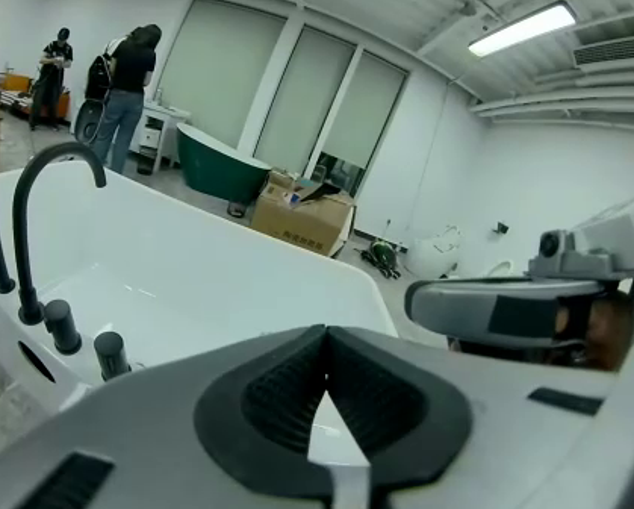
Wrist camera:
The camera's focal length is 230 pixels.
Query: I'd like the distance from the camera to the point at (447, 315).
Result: Approx. 0.1 m.
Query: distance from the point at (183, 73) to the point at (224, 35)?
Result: Approx. 0.8 m.
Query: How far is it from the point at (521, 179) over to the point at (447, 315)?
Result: Approx. 3.4 m.
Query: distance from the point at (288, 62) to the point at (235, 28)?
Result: Approx. 1.0 m.
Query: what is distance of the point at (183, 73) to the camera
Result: Approx. 2.5 m.
